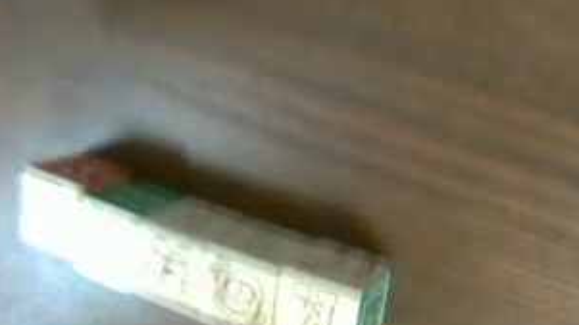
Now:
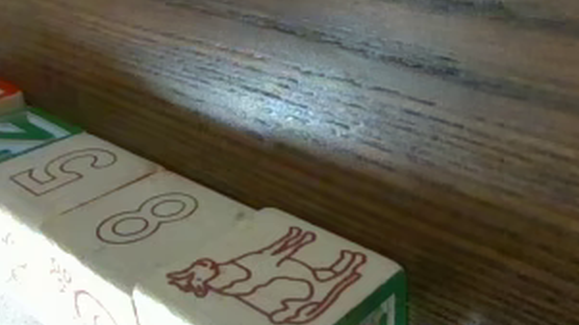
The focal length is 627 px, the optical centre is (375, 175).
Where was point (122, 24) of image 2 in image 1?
[249, 138]
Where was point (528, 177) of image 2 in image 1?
[464, 223]
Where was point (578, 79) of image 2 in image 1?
[486, 189]
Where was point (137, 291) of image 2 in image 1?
[287, 268]
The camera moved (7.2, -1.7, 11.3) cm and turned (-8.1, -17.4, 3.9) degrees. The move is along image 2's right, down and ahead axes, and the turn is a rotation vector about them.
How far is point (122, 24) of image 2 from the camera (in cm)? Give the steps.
In image 1: (249, 138)
Lens distortion: small
Without the rotation = (249, 138) rotated by (8.1, 17.4, -3.9) degrees = (436, 51)
Shift in x = 436 - 122 = 314 px
Pixels from centre = 436 - 375 = 61 px
Depth = (focal length × move right - pixels from centre × move ahead) / shift = (627 × 7.2 - 61 × 11.3) / 314 = (4514.4 - 689.3) / 314 = 3825.1 / 314 = 12.2 cm
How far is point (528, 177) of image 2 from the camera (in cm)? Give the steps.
In image 1: (464, 223)
Lens distortion: small
Without the rotation = (464, 223) rotated by (8.1, 17.4, -3.9) degrees = (674, 120)
Shift in x = 674 - 528 = 146 px
Pixels from centre = 674 - 375 = 299 px
Depth = (focal length × move right - pixels from centre × move ahead) / shift = (627 × 7.2 - 299 × 11.3) / 146 = (4514.4 - 3378.7) / 146 = 1135.7 / 146 = 7.8 cm
